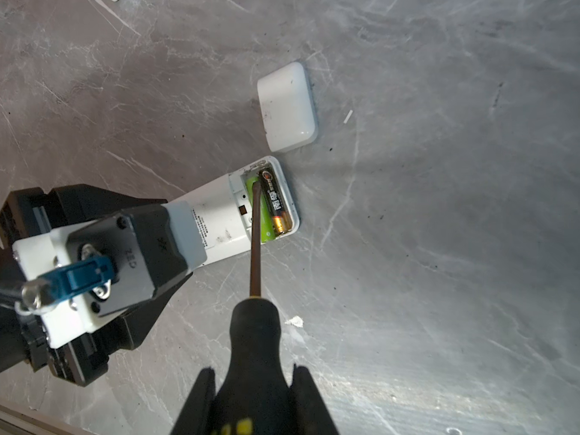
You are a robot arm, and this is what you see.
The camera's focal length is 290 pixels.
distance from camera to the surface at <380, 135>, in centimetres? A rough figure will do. Maybe 19 cm.
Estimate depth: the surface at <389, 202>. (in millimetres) Roughly 187 mm from the viewpoint.
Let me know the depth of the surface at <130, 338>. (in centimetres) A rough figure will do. About 16 cm from the camera.
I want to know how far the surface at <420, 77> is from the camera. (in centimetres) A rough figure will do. I'd estimate 18 cm.
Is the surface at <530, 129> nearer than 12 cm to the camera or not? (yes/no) No.
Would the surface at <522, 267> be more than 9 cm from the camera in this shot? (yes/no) Yes.
